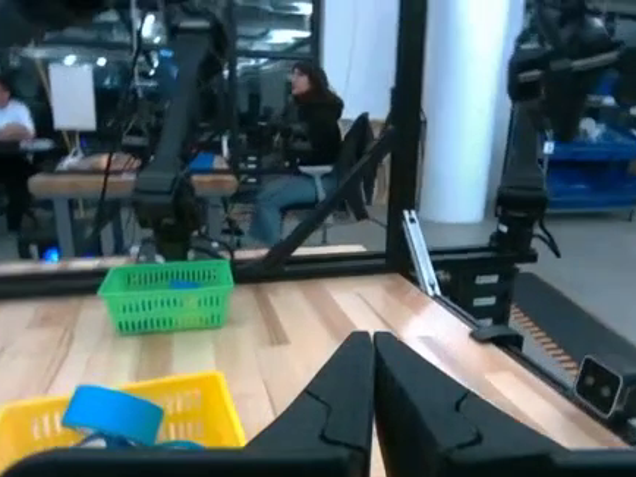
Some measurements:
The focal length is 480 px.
**Question:** To keep the part of the yellow basket @ (195, 398) in view, which half of the photo should you cover, the left or right?
**Answer:** right

**Question:** Would turning the camera to the right make the yellow basket @ (195, 398) drift toward the edge of the frame?
**Answer:** yes

**Question:** Suppose the image is mirrored so that its top and bottom trade places. Is the round blue tape roll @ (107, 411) then on the right or left side?
**Answer:** left

**Question:** Should I tell someone to clear more table space for the white board @ (71, 78) than for the round blue tape roll?
**Answer:** yes

